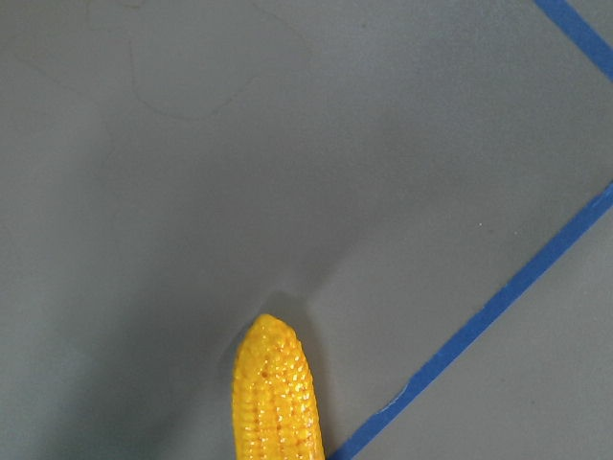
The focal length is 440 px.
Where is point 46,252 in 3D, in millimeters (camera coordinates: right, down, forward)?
(-135, 12, 228)

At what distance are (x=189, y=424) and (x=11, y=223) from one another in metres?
0.141

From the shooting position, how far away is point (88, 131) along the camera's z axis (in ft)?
0.714

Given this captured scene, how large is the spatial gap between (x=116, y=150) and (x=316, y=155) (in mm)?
99

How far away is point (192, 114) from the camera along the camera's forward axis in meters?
0.215

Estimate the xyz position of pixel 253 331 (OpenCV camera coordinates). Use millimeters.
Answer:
(-25, 48, 208)

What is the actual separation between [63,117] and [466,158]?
19.9 centimetres

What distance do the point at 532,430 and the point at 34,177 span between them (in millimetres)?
292

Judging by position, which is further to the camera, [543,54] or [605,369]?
[605,369]

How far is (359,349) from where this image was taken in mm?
232

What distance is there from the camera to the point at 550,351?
9.07 inches

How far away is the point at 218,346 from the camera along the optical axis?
0.234m

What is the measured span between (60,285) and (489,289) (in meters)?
0.222

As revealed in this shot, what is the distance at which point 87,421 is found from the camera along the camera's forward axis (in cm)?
24.3

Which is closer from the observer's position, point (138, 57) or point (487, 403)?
point (138, 57)

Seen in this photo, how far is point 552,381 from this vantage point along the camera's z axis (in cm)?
23.3

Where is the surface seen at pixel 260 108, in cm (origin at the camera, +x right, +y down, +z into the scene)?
(-2.3, -5.8, 21.4)

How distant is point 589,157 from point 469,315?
0.317 ft

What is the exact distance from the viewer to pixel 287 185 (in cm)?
22.0

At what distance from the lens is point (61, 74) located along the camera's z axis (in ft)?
0.700

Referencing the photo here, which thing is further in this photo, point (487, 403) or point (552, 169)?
point (487, 403)
